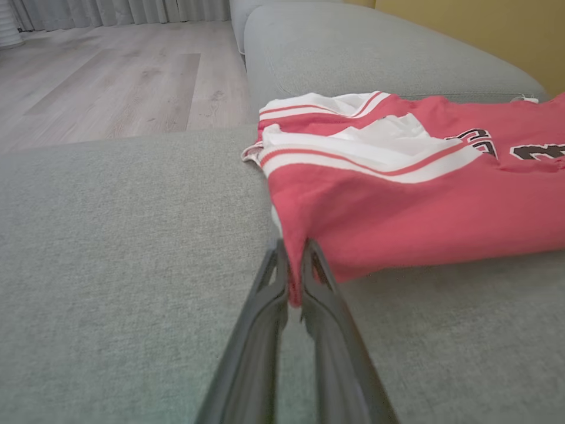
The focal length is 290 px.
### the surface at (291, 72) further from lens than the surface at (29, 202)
yes

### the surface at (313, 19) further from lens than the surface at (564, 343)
yes

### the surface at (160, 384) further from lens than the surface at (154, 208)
no

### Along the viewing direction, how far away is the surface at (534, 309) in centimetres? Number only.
12.3

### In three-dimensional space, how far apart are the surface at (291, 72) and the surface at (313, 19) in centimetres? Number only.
39.3

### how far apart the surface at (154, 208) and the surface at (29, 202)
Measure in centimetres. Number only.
9.9

